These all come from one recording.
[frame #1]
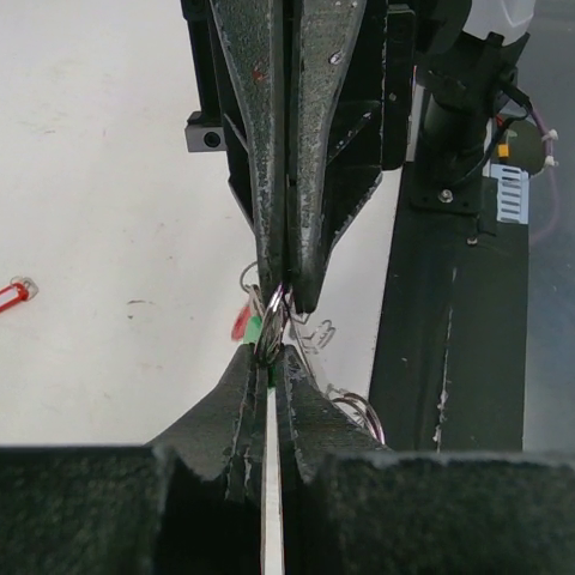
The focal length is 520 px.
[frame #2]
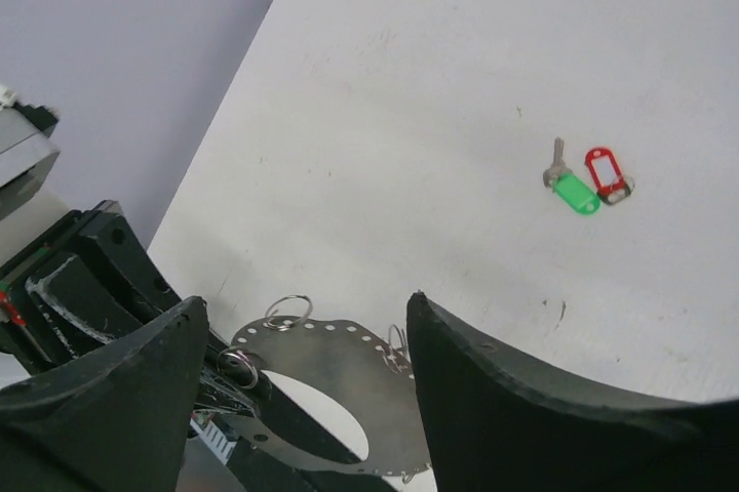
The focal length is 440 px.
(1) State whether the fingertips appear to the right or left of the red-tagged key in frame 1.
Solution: right
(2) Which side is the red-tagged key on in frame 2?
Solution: right
